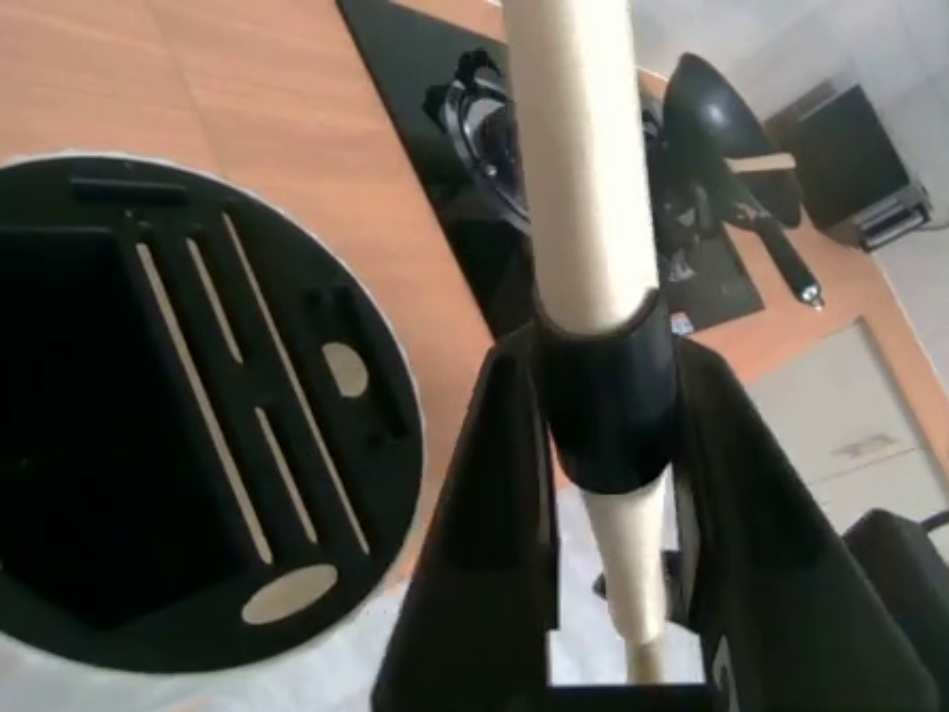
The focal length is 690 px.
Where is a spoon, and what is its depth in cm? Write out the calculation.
Location: (291, 600)
Edge pixels: (242, 617), (335, 571)
Size in the image = √((335 − 242)² + (617 − 571)²) = 104 px
Real size ≈ 2.5 cm
Depth = focal length × real size ÷ size in the image = 690 × 2.5 ÷ 104 = 16.6 cm
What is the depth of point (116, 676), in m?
0.13
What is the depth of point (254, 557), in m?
0.17
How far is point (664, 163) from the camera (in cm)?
88.6
